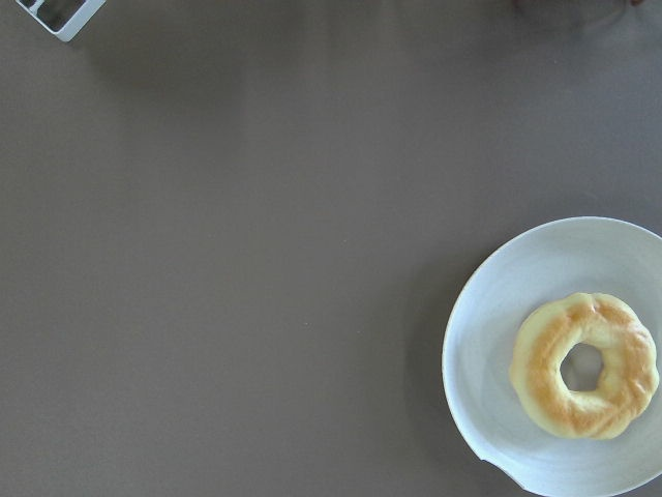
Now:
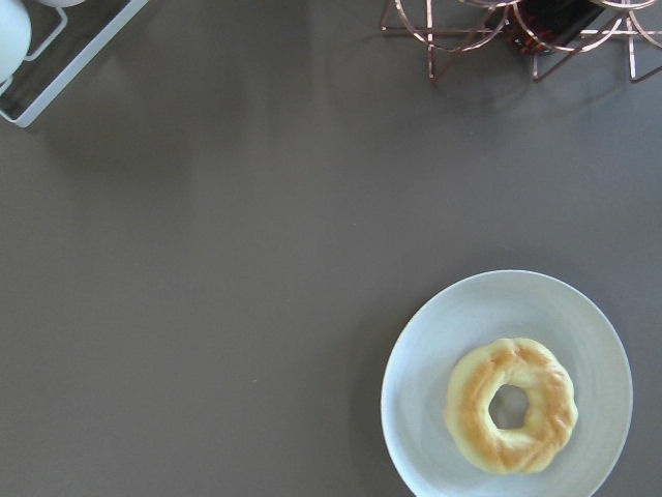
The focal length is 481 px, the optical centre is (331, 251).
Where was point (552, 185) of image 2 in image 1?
[645, 125]
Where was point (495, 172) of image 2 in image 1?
[581, 107]
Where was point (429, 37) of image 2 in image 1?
out of view
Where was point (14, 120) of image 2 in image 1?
[56, 32]
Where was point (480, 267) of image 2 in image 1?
[557, 214]
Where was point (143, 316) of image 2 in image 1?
[189, 251]
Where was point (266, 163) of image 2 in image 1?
[325, 88]
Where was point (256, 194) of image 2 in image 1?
[312, 123]
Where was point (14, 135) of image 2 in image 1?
[56, 50]
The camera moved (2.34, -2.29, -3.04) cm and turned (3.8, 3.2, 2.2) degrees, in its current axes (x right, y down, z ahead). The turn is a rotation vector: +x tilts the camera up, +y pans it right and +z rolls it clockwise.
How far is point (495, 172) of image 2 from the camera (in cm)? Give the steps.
Match in image 1: (581, 107)
Lens distortion: small
With the camera's turn undone = (581, 107) rotated by (-3.8, -3.2, -2.2) degrees = (539, 136)
Shift in x = 539 - 495 = 44 px
Pixels from centre = 539 - 331 = 208 px
Depth = (focal length × move right - pixels from centre × move ahead) / shift = (481 × 2.34 - 208 × (-3.04)) / 44 = (1125.54 - (-632.32)) / 44 = 1757.86 / 44 = 40.0 cm
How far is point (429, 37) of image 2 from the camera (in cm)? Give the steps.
Match in image 1: out of view, so can't triangulate
Depth by eye ≈ 39.6 cm
